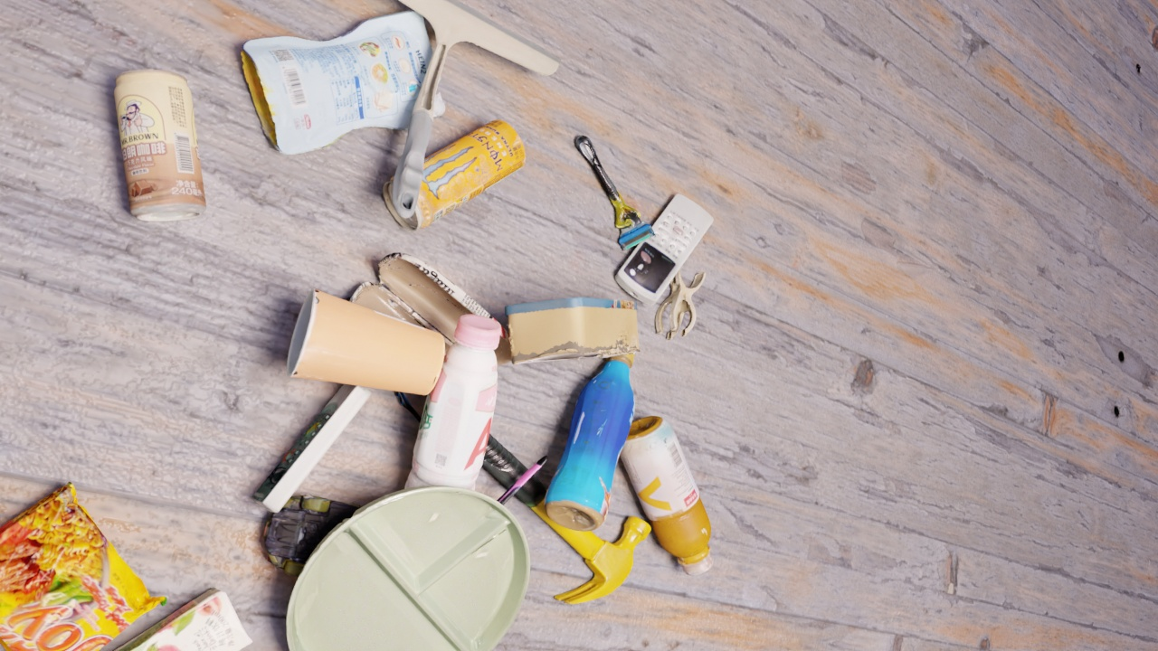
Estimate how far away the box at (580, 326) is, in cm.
84.7
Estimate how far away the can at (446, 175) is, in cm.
84.0
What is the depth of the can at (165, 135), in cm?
69.4
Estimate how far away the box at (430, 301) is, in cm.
80.5
